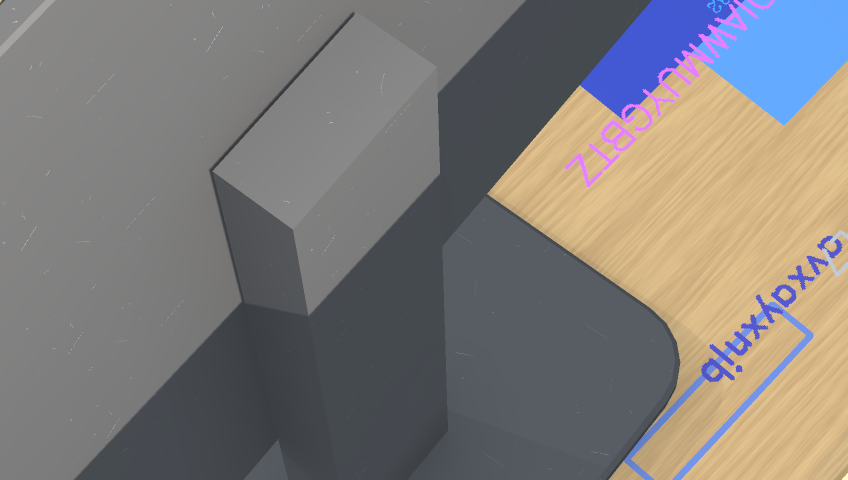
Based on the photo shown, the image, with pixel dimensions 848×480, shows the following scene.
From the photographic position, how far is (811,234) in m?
0.83

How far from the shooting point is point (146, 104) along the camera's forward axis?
48.3 cm

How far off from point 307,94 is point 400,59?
0.02 metres

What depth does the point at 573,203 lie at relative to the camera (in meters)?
0.84

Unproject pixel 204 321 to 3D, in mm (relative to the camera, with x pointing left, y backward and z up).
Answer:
(59, -595, -22)

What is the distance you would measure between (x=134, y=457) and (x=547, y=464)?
0.21 metres

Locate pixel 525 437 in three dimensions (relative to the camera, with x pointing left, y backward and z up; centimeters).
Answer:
(-3.6, -78.8, -7.0)

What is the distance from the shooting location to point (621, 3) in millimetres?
751

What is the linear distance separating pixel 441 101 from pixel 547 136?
0.655 ft

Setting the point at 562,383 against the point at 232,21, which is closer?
the point at 232,21

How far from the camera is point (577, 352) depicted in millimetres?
801

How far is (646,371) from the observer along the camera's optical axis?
797 mm

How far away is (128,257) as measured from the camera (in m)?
0.53

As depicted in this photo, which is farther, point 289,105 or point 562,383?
point 562,383

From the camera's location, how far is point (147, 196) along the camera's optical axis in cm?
51.3

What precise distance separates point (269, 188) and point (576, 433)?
0.28m

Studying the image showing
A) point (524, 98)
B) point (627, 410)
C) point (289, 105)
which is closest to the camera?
point (289, 105)

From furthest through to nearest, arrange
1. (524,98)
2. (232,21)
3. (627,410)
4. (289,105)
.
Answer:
(627,410), (524,98), (289,105), (232,21)

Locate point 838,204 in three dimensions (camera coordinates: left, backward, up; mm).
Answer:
(-155, -833, 13)

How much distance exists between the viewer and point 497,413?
2.598 ft

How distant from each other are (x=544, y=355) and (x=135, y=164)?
12.89 inches

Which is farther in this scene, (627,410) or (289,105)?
(627,410)

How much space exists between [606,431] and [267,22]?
0.32m
